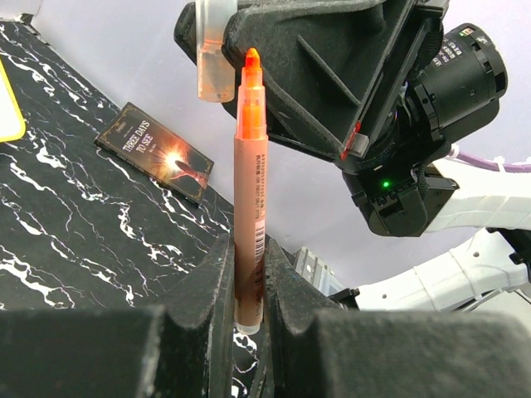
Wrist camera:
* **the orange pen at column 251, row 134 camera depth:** 0.109m
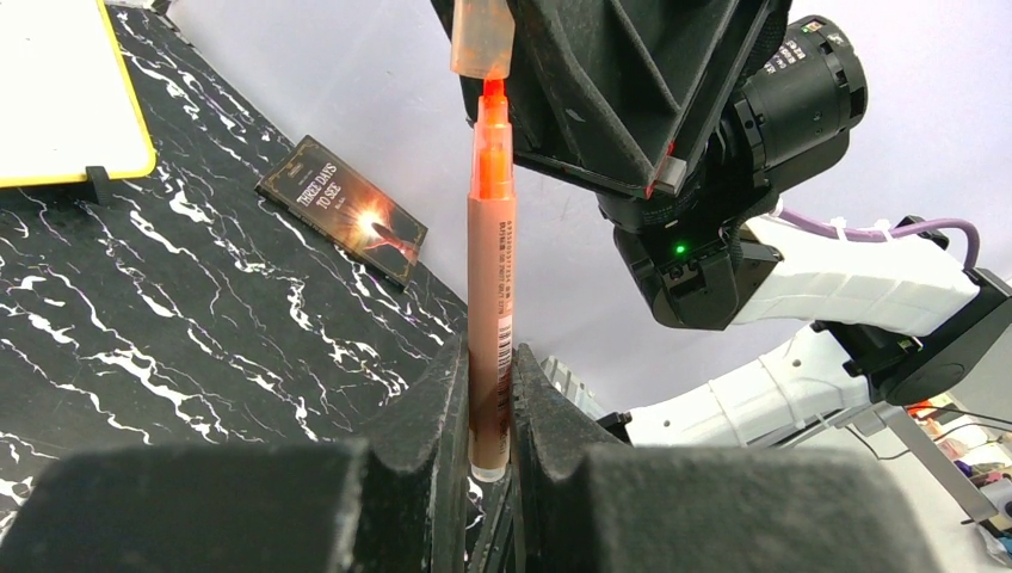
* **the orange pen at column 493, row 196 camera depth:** 0.108m
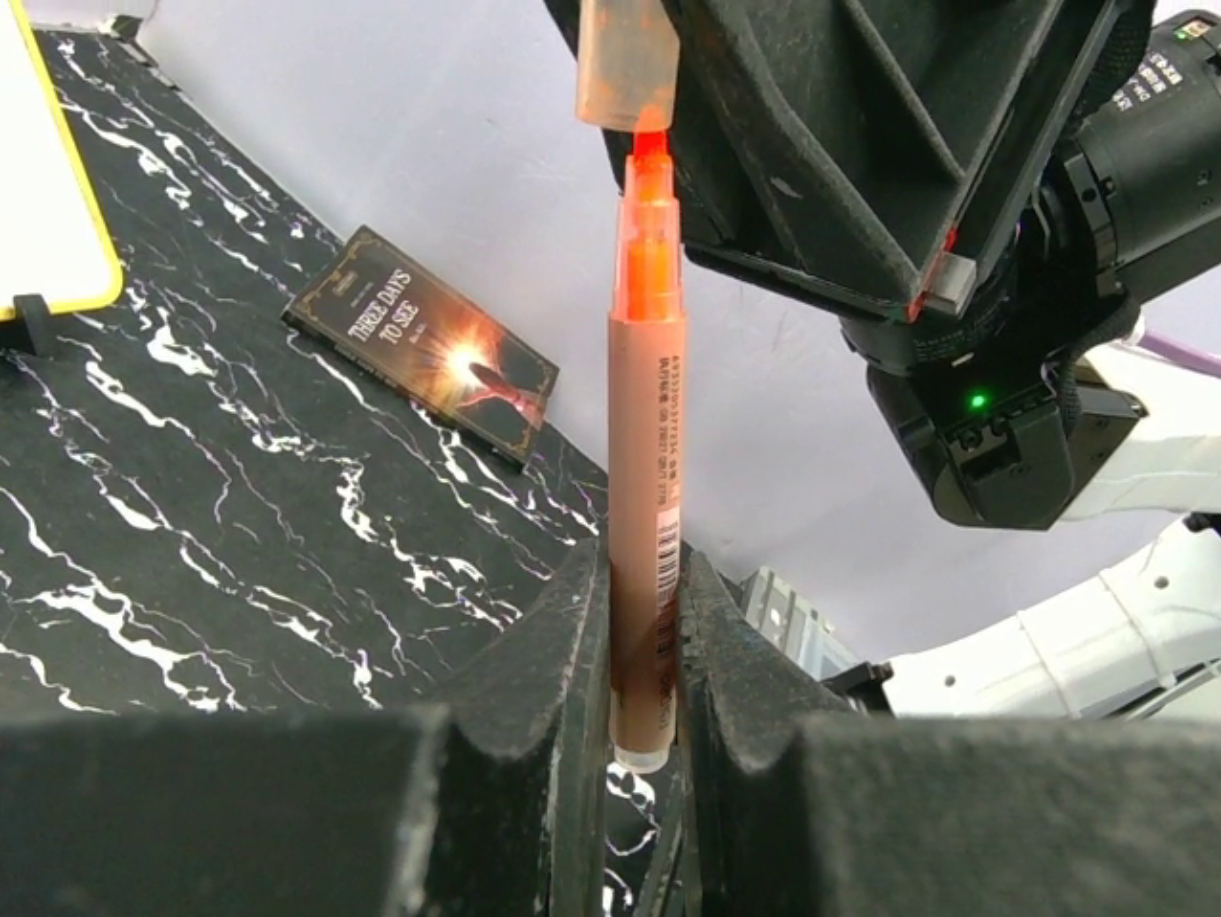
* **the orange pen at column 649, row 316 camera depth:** 0.108m
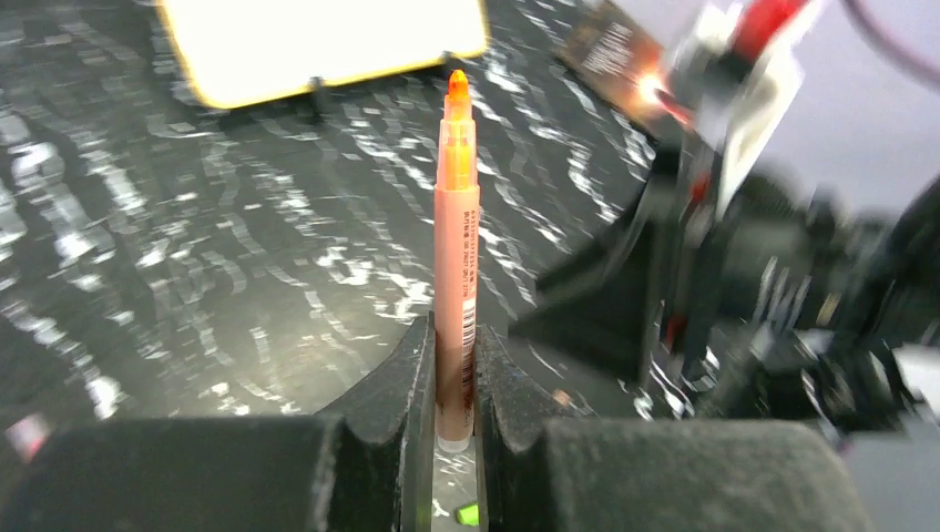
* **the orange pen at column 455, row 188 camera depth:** 0.106m
